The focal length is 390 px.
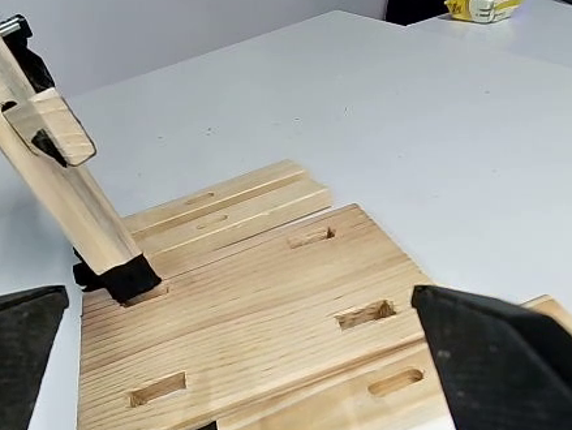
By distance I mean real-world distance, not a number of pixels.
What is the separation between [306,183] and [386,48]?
1.312 feet

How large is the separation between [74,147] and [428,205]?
10.97 inches

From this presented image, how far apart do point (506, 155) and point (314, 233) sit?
0.210 m

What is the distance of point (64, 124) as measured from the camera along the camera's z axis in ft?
0.696

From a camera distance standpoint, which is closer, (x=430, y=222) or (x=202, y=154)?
(x=430, y=222)

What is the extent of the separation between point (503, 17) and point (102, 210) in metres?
0.704

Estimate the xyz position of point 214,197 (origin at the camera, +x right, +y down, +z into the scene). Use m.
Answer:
(-0.071, -0.017, 0.392)

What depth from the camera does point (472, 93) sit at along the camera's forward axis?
0.515 meters

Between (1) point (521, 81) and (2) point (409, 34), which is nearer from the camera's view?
(1) point (521, 81)

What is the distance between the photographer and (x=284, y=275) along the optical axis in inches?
11.07

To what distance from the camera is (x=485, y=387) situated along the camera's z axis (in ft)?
0.231

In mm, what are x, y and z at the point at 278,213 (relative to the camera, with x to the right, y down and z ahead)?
(-8, -1, 361)

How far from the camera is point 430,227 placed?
13.24 inches

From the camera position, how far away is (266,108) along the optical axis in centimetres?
59.4

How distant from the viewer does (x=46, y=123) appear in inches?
8.22

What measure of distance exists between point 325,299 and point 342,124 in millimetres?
305

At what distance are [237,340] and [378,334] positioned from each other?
0.086 m

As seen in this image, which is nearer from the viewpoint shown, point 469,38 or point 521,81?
point 521,81

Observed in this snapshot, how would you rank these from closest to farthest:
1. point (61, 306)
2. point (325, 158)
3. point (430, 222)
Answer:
point (61, 306), point (430, 222), point (325, 158)

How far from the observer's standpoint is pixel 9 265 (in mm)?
392

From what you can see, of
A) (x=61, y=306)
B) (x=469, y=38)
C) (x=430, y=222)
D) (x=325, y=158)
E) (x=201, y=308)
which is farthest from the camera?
(x=469, y=38)

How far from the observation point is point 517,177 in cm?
37.0

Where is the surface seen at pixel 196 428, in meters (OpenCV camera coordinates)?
(-0.051, 0.121, 0.207)
